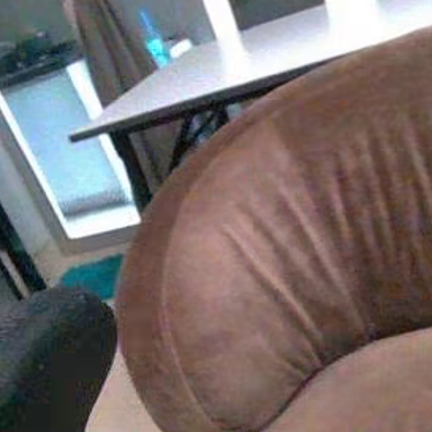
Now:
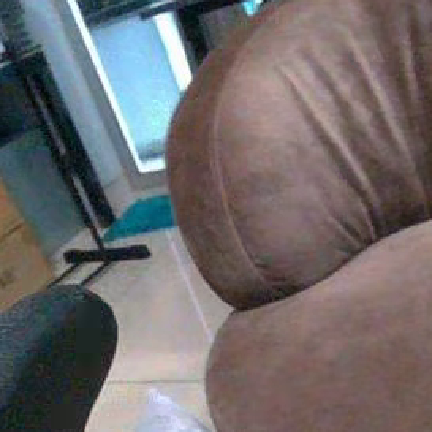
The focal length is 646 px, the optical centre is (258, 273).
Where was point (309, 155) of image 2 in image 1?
[254, 306]
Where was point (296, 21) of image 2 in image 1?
[230, 175]
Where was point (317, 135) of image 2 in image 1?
[260, 285]
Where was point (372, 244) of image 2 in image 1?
[318, 373]
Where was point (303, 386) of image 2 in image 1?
out of view
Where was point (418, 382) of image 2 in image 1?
out of view
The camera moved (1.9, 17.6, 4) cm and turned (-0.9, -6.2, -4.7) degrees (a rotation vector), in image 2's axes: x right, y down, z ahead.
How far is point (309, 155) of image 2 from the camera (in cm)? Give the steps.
Same point in image 1: (254, 306)
Lens distortion: small
Corrected for the turn = (254, 306) rotated by (0.9, 6.2, 4.7) degrees = (322, 298)
Parallax in y = 298 - 155 = 143 px
Pixels from centre = 298 - 273 = 25 px
Depth = (focal length · move down - pixels from centre · move ahead) / parallax = (646 · 17.6 - 25 · 4) / 143 = (11369.6 - 100) / 143 = 11269.6 / 143 = 78.8 cm
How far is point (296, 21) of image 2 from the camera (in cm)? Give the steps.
Same point in image 1: (230, 175)
Lens distortion: small
Corrected for the turn = (230, 175) rotated by (0.9, 6.2, 4.7) degrees = (309, 165)
Parallax in y = 165 - 21 = 144 px
Pixels from centre = 165 - 273 = -108 px
Depth = (focal length · move down - pixels from centre · move ahead) / parallax = (646 · 17.6 - (-108) · 4) / 144 = (11369.6 - (-432)) / 144 = 11801.6 / 144 = 82.0 cm
